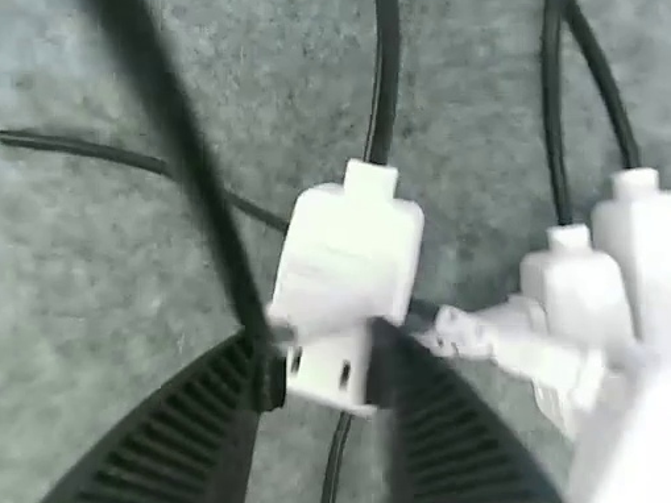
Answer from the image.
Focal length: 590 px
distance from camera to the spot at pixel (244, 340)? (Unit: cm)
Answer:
The camera is 11.8 centimeters from the spot at pixel (244, 340).
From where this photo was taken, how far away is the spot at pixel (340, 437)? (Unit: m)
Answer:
Close to 0.178 meters.
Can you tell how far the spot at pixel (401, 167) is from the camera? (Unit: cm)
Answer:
17.2 centimeters or so.
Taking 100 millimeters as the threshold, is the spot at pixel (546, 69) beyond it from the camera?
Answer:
Yes.
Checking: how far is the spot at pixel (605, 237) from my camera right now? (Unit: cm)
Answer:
Estimated at 16.4 centimeters.
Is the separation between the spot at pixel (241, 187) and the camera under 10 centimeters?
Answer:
No.
